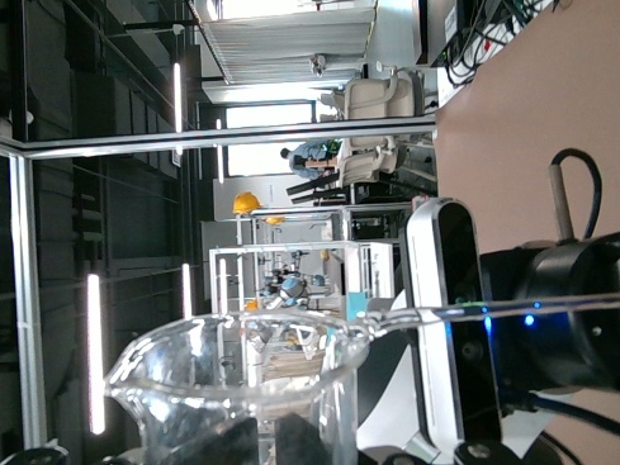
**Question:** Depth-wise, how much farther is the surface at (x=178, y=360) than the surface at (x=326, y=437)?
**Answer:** 2.0 cm.

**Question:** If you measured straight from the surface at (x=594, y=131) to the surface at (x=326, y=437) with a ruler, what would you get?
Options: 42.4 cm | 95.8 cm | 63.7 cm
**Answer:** 63.7 cm

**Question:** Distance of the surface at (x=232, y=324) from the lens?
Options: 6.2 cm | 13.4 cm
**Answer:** 13.4 cm

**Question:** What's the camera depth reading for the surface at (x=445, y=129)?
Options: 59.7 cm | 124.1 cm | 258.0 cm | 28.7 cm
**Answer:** 124.1 cm

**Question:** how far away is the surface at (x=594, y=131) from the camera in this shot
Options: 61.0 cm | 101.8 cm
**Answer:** 61.0 cm

